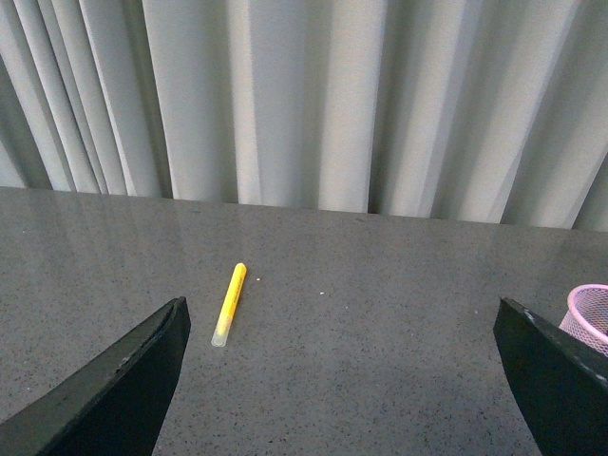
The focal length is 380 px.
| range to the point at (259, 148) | 24.3 in |
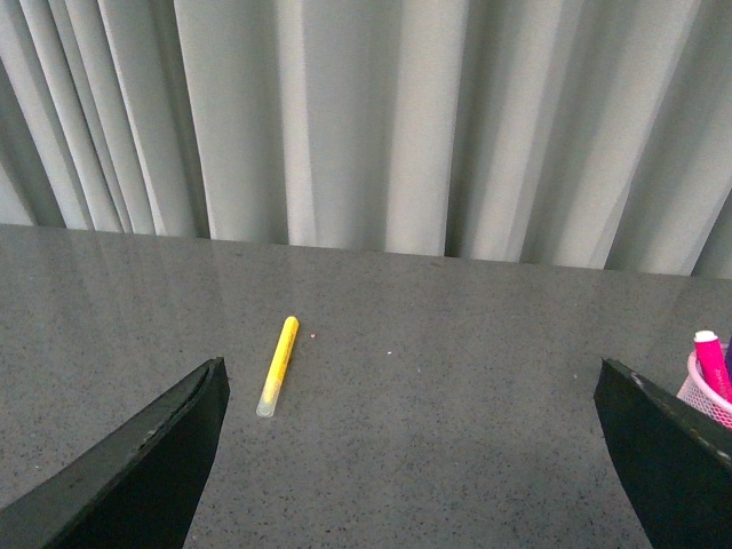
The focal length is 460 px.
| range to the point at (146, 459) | 2.7 in |
